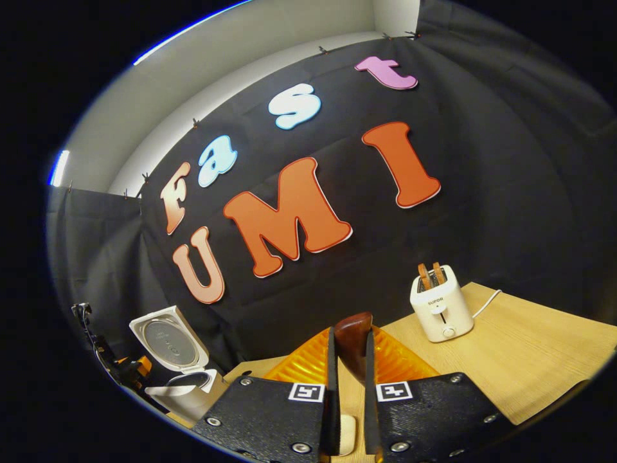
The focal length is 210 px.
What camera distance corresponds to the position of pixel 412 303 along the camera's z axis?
15.82 inches

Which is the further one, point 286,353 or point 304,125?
point 286,353

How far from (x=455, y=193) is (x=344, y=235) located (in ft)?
1.228

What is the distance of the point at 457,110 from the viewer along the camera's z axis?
451 millimetres

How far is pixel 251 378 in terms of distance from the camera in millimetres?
66

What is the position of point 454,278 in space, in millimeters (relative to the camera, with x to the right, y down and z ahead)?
(331, 125, 372)

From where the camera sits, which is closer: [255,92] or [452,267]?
[452,267]

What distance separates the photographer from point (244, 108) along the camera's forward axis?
713 millimetres

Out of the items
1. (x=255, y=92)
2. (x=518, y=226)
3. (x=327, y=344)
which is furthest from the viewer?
(x=255, y=92)

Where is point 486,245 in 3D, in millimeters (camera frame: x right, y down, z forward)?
(561, 50, 473)

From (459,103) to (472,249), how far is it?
0.599 metres

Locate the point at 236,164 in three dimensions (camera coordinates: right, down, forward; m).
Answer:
(-0.276, -0.279, 0.699)

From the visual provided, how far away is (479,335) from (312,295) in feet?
1.662

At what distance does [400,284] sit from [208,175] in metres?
0.857

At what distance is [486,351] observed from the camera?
0.735 ft

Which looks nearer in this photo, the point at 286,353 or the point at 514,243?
the point at 514,243

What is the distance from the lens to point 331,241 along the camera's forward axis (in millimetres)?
591

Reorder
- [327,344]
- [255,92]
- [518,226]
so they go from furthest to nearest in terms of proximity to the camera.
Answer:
1. [255,92]
2. [518,226]
3. [327,344]

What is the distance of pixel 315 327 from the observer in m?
0.651

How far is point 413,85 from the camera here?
500 millimetres

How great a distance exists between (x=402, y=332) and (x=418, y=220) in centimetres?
39.3

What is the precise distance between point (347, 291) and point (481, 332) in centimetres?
41.6

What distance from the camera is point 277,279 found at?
0.650 m
